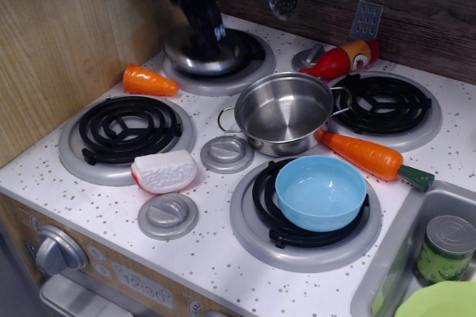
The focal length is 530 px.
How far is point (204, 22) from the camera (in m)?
0.528
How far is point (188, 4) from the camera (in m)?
0.550
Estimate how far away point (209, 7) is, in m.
0.495
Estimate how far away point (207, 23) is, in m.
0.532
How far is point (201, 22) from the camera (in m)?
0.527
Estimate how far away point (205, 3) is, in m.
0.499
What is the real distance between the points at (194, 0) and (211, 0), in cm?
1.7
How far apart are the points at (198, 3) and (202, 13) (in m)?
0.019
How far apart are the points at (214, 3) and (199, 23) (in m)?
0.037
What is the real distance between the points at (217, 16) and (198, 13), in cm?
2.5
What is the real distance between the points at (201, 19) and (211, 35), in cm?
3.8
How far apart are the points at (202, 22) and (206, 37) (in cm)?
2.6
